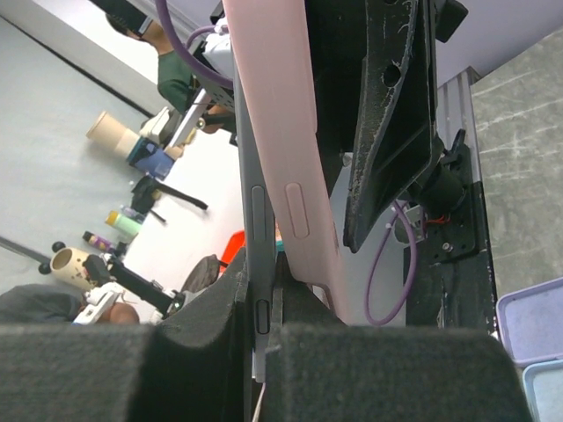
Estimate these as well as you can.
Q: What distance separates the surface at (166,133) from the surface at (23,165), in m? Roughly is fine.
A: 1.0
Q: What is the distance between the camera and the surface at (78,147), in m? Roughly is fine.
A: 2.8
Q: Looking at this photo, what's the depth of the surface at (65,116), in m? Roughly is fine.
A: 2.8
